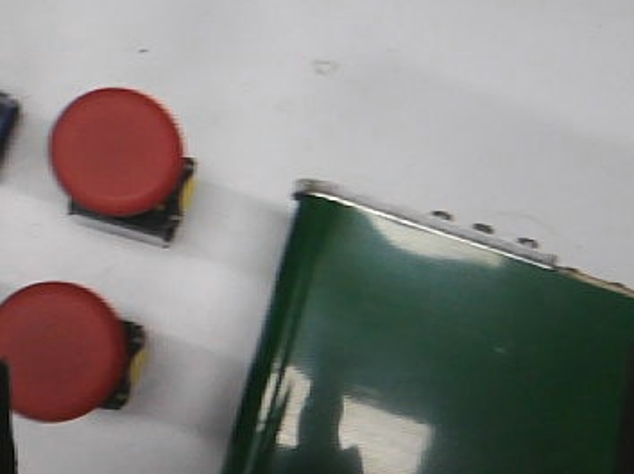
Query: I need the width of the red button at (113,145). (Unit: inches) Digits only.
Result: 1.5
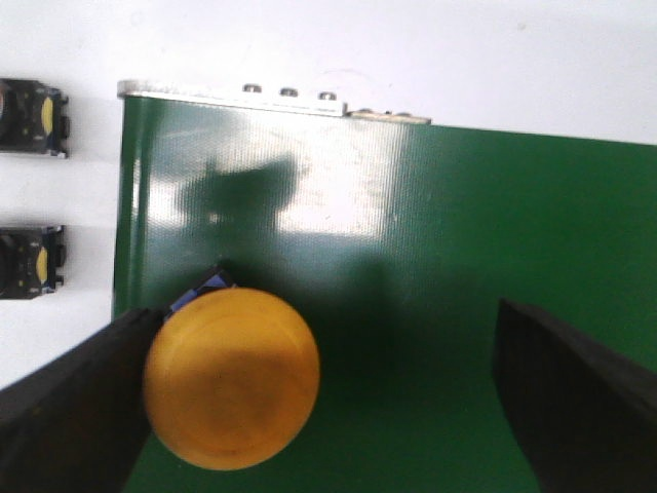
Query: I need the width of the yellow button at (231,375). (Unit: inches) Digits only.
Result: 1.4
